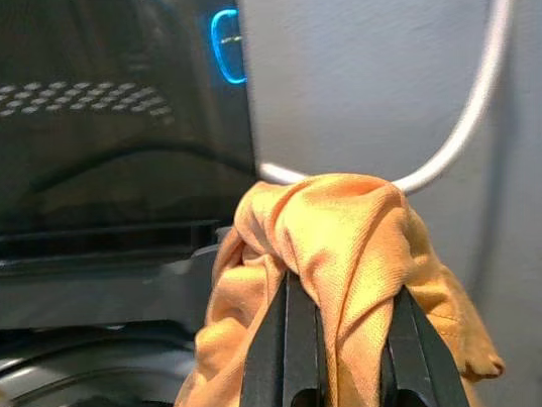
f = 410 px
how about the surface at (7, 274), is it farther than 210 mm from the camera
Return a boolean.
True
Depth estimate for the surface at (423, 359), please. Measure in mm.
Close to 71 mm.
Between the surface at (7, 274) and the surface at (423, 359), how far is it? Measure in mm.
My estimate is 490 mm.
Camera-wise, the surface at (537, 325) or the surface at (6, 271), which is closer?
Going with the surface at (6, 271).
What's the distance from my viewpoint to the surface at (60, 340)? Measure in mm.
The depth is 478 mm.
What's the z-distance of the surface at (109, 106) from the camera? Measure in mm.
Close to 405 mm.
